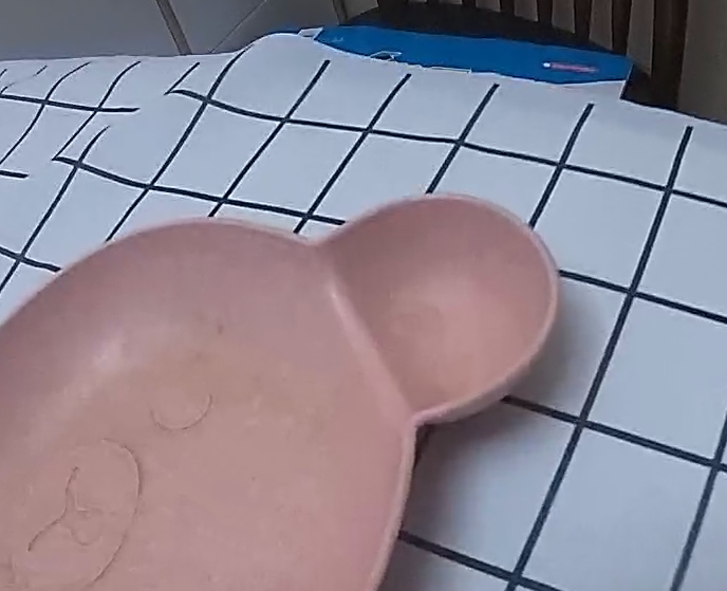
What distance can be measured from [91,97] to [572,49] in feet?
1.970

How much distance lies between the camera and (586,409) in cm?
20.3

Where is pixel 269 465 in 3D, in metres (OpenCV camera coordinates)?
(-0.026, 0.046, 0.209)

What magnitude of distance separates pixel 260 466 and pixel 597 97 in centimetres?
18.4

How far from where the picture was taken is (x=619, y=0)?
777mm

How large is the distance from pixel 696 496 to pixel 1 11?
2.193 feet

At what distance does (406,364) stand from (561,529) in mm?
58

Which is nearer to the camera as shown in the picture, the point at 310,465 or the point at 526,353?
the point at 526,353

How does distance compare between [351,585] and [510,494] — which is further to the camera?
[510,494]

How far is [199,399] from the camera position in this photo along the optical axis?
0.227 metres

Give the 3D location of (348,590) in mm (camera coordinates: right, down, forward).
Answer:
(-4, 64, 164)

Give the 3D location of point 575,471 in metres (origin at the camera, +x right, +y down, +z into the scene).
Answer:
(0.054, 0.044, 0.193)

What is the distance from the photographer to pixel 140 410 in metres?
0.231

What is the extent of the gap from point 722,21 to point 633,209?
723 millimetres

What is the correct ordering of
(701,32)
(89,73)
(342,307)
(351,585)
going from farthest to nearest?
(701,32)
(89,73)
(342,307)
(351,585)

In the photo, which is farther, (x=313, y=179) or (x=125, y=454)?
(x=313, y=179)

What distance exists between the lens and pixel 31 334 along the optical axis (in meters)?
0.236

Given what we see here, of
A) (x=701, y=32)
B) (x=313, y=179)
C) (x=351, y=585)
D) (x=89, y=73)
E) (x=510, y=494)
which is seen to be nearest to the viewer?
(x=351, y=585)

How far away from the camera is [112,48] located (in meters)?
0.742

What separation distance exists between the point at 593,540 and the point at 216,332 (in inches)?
4.87

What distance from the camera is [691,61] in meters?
0.879

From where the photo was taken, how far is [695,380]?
20.1cm

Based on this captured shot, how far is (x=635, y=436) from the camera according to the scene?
0.638ft
